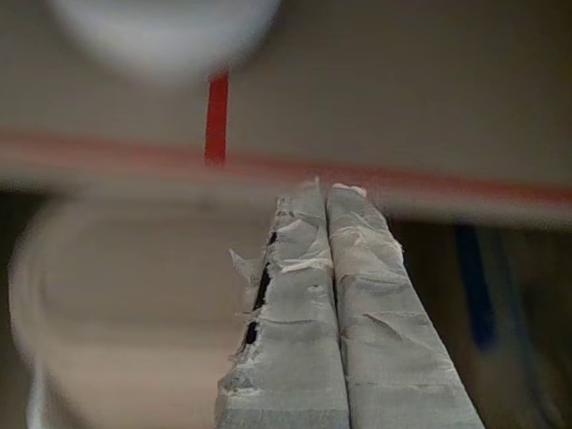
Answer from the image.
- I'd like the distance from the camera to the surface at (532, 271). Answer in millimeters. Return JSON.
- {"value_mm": 489}
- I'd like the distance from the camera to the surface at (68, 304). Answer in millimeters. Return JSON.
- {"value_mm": 343}
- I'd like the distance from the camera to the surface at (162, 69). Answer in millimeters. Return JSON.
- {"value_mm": 285}
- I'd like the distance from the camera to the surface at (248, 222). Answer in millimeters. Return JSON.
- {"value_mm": 378}
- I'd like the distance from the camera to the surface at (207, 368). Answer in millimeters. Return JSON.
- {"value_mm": 328}
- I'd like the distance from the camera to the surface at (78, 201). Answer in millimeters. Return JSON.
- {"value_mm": 385}
